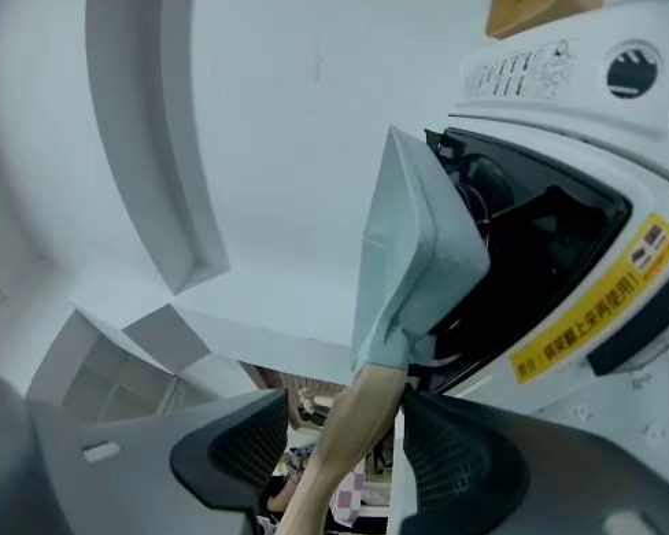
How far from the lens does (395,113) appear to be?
338mm

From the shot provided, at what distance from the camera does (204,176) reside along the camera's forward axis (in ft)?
1.569

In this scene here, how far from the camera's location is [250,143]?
41.6 cm

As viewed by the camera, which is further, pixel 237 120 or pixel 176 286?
pixel 176 286

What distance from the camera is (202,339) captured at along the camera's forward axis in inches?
28.42

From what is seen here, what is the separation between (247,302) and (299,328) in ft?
0.607

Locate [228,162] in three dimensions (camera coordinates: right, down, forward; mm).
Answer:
(-254, -257, 450)

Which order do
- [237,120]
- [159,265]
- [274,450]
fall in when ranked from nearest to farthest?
[274,450] < [237,120] < [159,265]

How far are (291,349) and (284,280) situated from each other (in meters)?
0.227

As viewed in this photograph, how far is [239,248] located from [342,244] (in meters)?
0.331

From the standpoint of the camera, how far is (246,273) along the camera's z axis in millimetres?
681

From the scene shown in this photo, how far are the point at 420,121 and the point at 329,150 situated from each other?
18.6cm

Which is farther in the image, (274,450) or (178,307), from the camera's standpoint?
(178,307)

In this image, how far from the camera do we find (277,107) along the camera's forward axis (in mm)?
361

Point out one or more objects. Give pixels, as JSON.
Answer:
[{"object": "stove", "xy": [586, 125]}, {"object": "pan", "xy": [414, 240]}, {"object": "handle", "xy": [359, 419]}]

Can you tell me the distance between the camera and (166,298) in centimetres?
57.0

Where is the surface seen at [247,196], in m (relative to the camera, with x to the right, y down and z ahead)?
(-0.224, -0.185, 0.508)

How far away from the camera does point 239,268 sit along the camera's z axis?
69.0cm
